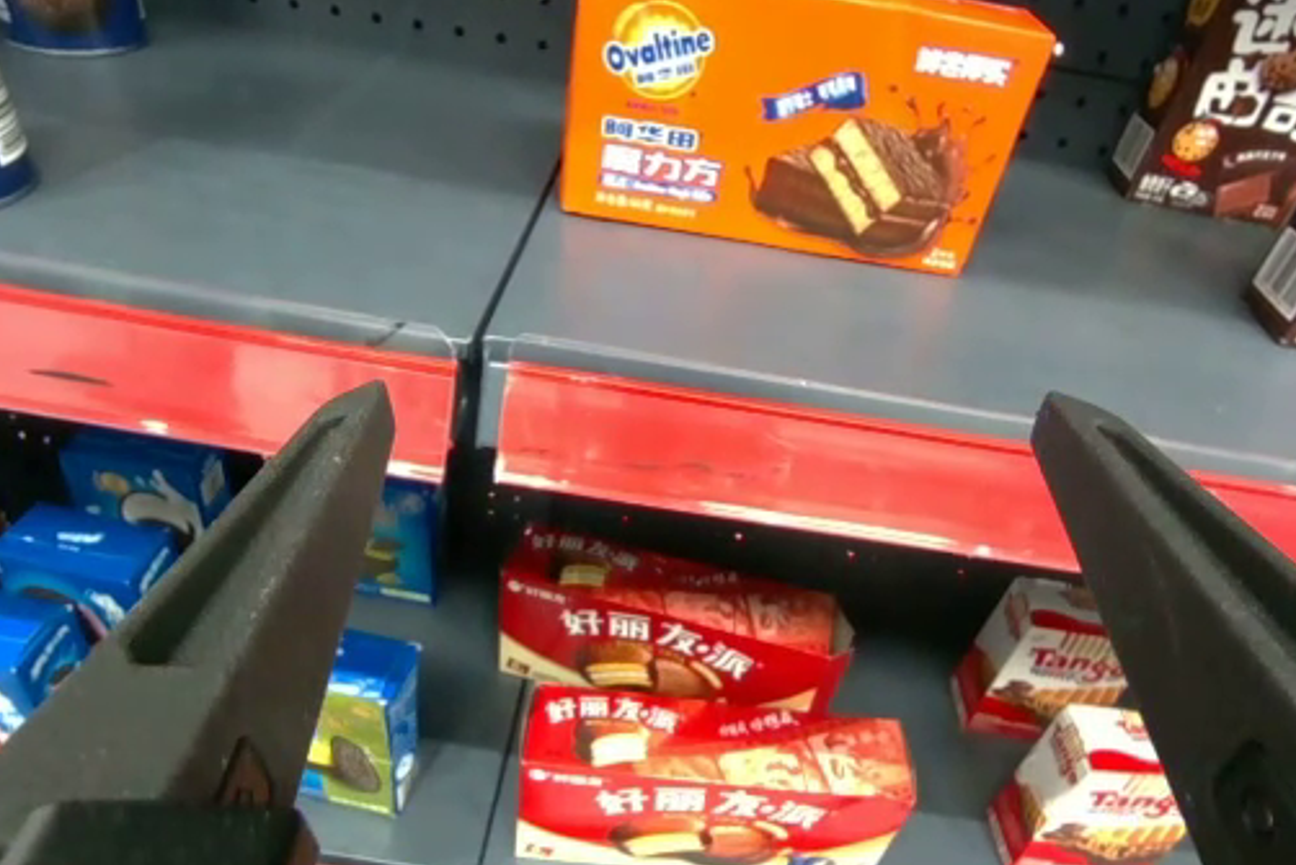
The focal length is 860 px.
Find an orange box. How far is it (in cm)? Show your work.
Pixel: (806, 117)
Opposite edges: (571, 74), (1012, 143)
Size in the image = √((1012 - 571)² + (143 - 74)²) = 446 px
True size ≈ 17.6 cm
Depth = focal length × true size / size in the image = 860 × 17.6 / 446 = 33.9 cm
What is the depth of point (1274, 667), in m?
0.077
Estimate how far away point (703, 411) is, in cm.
28.4
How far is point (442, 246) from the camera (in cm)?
33.2
